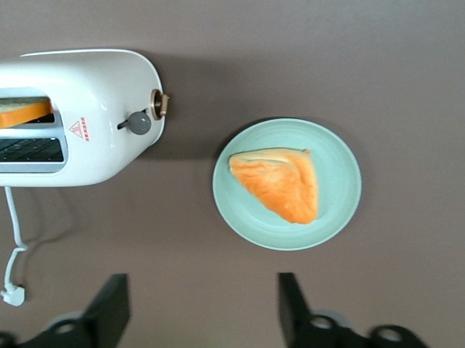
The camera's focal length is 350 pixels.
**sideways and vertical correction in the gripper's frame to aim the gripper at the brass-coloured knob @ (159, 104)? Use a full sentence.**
It's 0.078 m to the left and 0.085 m up in the gripper's frame.

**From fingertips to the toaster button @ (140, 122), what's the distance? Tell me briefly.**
0.230 m away.

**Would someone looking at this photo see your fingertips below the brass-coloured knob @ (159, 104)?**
Yes.

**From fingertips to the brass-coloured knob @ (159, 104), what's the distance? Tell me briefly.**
0.319 m away.

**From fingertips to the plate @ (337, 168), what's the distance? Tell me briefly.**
0.357 m away.

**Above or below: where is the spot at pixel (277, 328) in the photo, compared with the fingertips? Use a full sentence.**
The spot at pixel (277, 328) appears below the fingertips in the photo.

